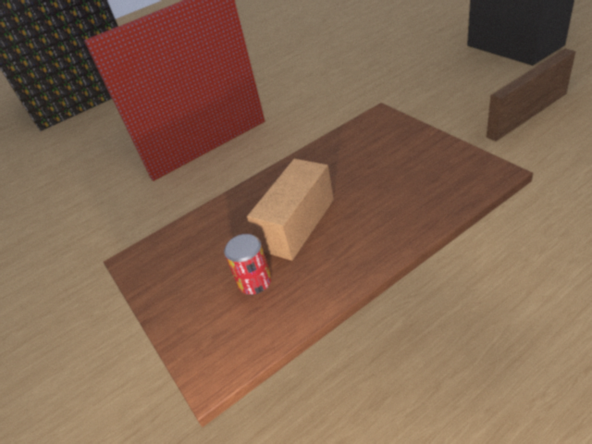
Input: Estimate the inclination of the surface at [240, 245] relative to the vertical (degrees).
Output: 90
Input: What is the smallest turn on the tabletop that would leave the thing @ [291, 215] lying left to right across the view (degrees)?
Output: 61
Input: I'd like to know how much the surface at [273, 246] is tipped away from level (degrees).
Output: 90
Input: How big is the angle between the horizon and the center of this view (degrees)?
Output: 42
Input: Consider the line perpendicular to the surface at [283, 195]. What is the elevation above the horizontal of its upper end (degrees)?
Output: 90
